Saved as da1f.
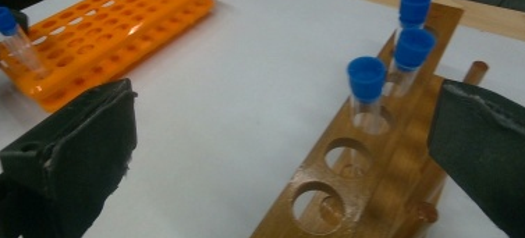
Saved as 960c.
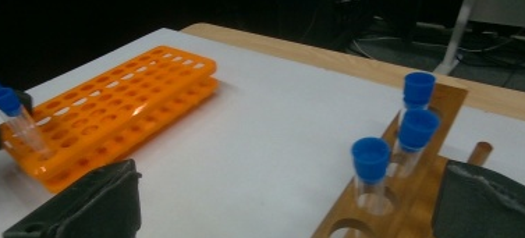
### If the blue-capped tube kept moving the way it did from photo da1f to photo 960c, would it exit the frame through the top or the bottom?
The bottom

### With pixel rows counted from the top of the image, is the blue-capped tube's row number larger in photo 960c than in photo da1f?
Yes

